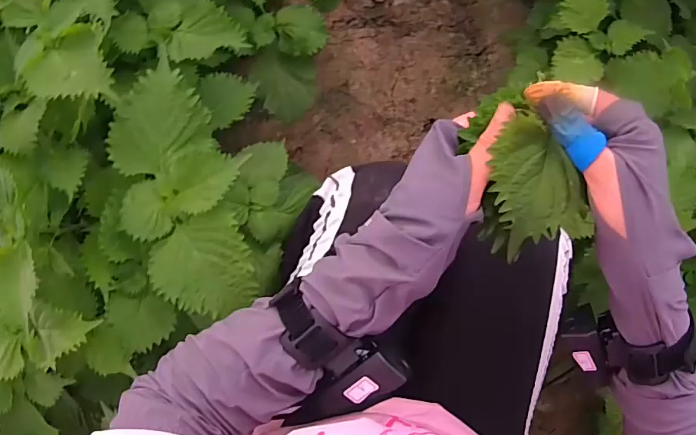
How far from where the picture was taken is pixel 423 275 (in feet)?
0.915

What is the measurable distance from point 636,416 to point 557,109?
0.765 ft

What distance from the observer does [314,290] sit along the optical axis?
0.976 ft

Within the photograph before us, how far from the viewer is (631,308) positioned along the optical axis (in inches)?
10.50

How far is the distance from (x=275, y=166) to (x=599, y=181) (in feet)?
1.266

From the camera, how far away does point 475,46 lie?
2.722 feet

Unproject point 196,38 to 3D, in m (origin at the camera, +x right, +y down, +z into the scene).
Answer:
(-0.156, -0.186, 0.448)

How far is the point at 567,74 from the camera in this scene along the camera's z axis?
1.726ft

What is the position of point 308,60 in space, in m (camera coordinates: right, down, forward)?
(-0.054, -0.219, 0.635)

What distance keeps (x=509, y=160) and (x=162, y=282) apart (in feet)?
0.985

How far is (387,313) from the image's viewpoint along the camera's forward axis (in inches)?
11.41

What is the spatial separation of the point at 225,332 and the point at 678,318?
31.0 cm

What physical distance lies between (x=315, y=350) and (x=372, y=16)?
0.758 meters

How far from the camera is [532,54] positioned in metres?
0.681

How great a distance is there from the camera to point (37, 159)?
37.9 centimetres

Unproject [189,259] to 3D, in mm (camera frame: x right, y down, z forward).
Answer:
(-139, 37, 401)

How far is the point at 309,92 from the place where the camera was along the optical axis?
0.648 meters
